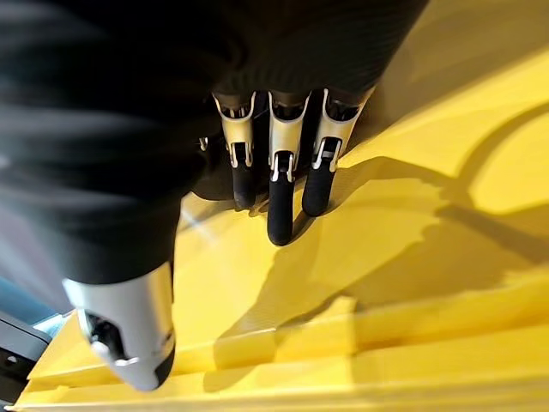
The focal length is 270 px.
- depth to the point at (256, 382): 91 mm
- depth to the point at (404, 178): 122 mm
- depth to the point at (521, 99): 116 mm
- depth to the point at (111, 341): 72 mm
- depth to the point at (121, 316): 69 mm
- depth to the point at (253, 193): 167 mm
